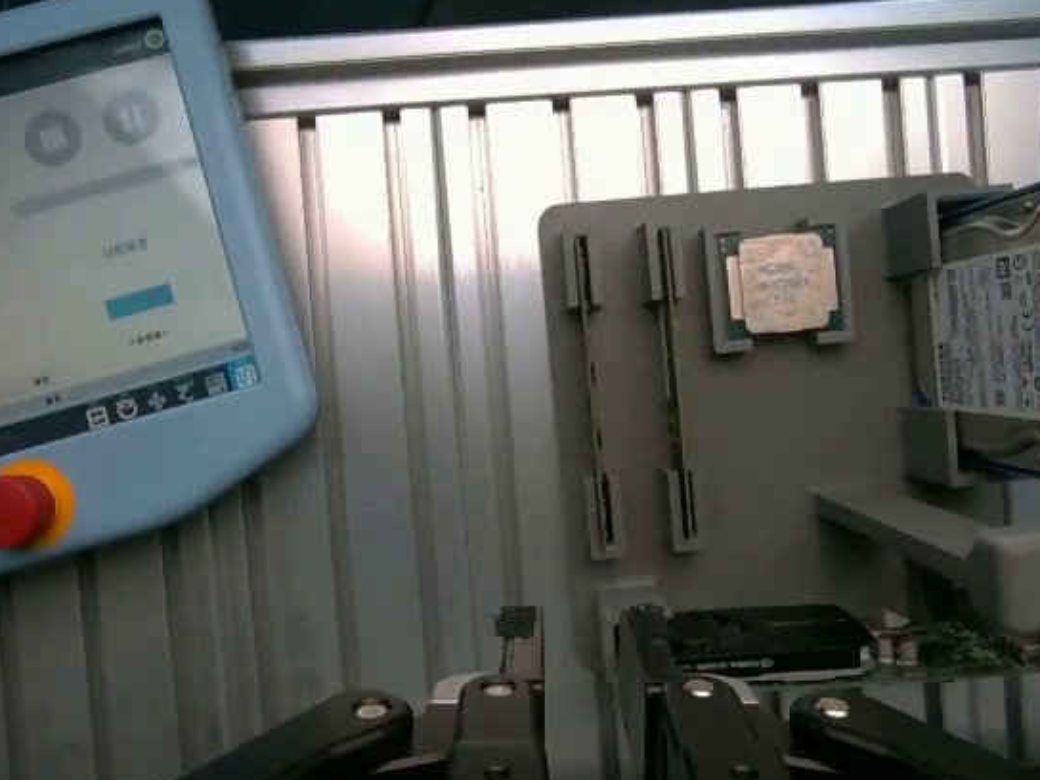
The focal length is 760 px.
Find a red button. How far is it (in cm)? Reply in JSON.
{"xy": [6, 509], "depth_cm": 29.1}
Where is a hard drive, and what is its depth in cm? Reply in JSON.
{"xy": [1035, 318], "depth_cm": 26.4}
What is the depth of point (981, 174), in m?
0.366
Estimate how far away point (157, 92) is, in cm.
32.1
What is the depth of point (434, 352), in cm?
35.3
